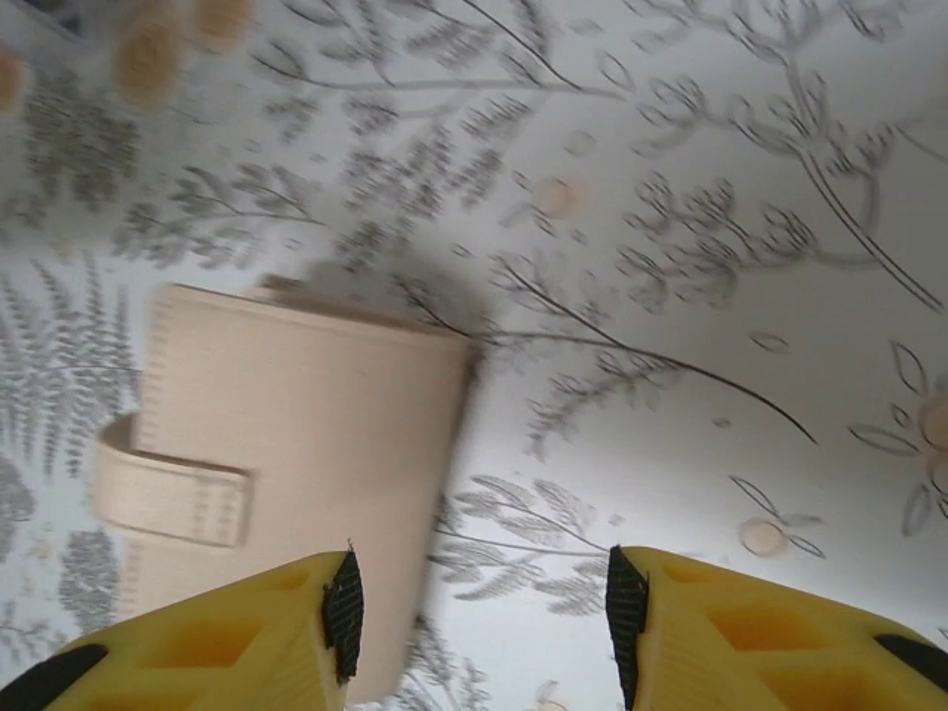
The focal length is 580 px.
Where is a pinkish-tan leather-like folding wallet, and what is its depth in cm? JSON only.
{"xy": [291, 436], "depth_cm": 13.4}
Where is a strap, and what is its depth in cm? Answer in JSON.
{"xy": [150, 495], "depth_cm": 13.4}
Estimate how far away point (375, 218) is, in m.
0.165
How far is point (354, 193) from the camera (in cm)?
16.8
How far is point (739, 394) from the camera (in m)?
0.123
